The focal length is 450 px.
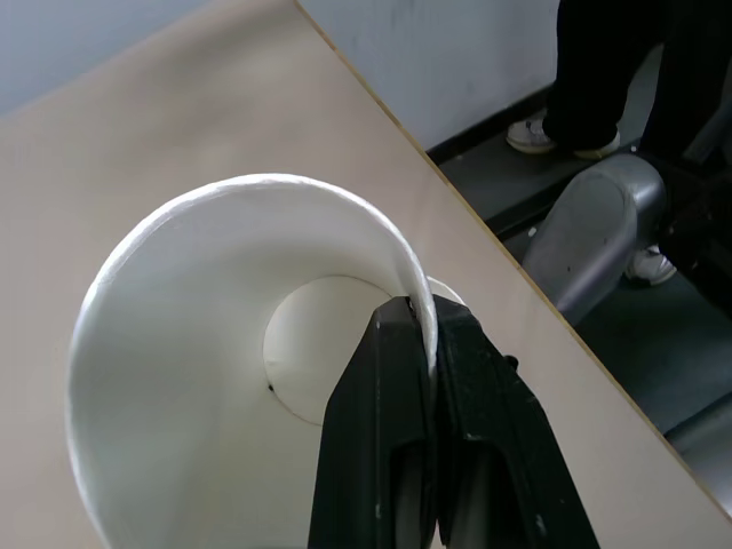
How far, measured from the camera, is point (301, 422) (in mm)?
139

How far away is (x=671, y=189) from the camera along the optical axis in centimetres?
39.8

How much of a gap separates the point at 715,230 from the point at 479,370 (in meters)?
0.403

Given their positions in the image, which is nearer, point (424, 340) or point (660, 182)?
point (424, 340)

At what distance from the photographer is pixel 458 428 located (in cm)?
6.1

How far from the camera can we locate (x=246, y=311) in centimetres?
13.2

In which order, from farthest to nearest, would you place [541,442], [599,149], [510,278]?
[599,149]
[510,278]
[541,442]

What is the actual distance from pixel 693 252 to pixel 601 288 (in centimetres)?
10.6

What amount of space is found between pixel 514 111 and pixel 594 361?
1008 millimetres

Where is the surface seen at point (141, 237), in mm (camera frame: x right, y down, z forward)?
(-38, -7, 75)

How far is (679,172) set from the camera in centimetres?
39.4

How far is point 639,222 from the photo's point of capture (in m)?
0.407

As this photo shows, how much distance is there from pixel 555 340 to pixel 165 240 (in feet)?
0.805

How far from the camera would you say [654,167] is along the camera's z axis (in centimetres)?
40.8

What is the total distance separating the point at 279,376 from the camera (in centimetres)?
14.4

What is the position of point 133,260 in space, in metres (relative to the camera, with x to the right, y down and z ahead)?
(-0.040, -0.003, 0.077)

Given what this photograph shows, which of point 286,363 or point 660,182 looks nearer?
point 286,363

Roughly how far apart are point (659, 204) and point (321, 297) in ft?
1.278

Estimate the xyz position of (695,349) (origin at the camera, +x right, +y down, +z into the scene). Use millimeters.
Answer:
(641, 142, 869)

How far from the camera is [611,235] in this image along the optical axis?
424 mm

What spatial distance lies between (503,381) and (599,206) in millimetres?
423

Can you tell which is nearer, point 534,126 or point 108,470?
point 108,470

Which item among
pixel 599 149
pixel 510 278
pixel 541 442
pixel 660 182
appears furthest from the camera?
pixel 599 149
